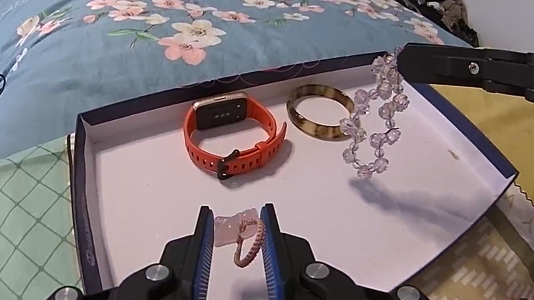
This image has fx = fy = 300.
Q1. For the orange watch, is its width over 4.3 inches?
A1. No.

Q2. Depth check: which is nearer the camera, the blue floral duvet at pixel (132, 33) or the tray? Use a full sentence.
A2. Measured from the camera, the closer of the blue floral duvet and the tray is the tray.

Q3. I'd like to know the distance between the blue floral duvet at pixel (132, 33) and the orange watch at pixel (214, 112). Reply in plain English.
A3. Straight-line distance, the blue floral duvet at pixel (132, 33) to the orange watch at pixel (214, 112): 12.7 inches.

